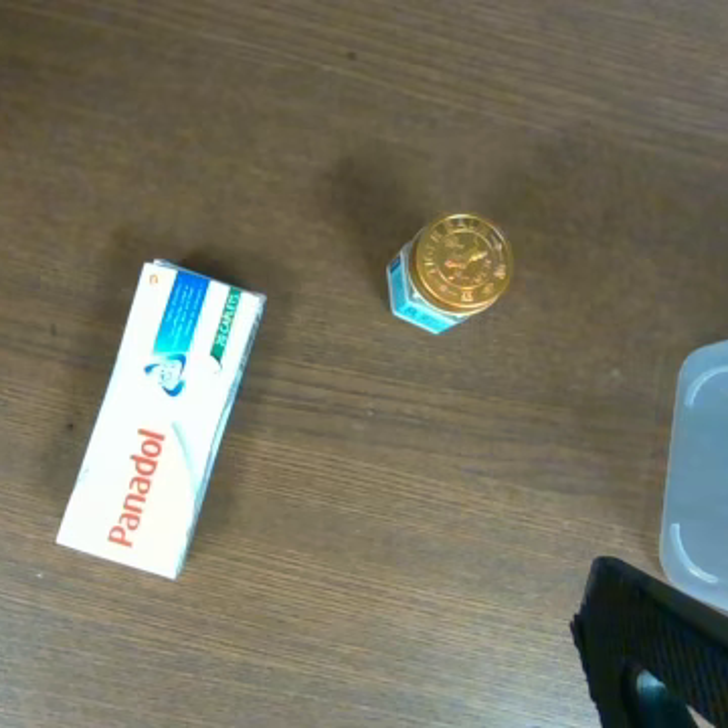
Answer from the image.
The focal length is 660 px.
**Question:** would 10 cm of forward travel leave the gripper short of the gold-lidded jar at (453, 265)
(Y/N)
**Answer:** Y.

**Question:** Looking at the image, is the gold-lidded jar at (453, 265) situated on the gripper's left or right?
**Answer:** Right.

